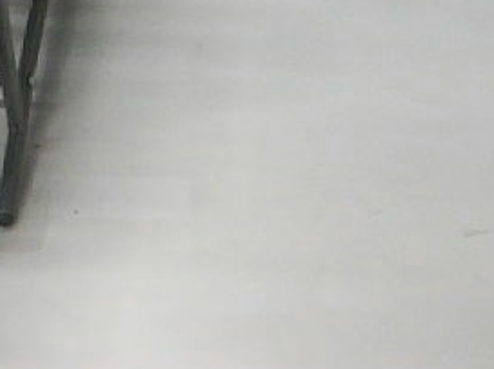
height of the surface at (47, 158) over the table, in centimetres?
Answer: 0.0 cm.
